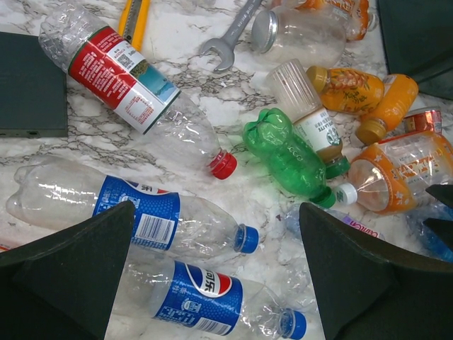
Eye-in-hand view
Query: What distance separates the blue cap at 248,236 from the camera?
A: 0.163 metres
B: 0.088 metres
C: 0.302 metres
Result: C: 0.302 metres
Query: The blue cap at 248,236 width?
A: 0.003 metres
B: 0.027 metres
C: 0.006 metres
D: 0.013 metres
Result: B: 0.027 metres
Query: Hey, how wide's the green bottle at 290,159?
A: 0.030 metres
B: 0.055 metres
C: 0.103 metres
D: 0.016 metres
Result: B: 0.055 metres
Query: Which is further into the scene, the green bottle at 290,159 or the blue-capped bottle at 61,191?
A: the green bottle
B: the blue-capped bottle
Result: A: the green bottle
Query: Give me the direct distance from the blue-capped bottle at 61,191 to the green bottle at 290,159.
A: 0.170 metres
B: 0.239 metres
Result: B: 0.239 metres
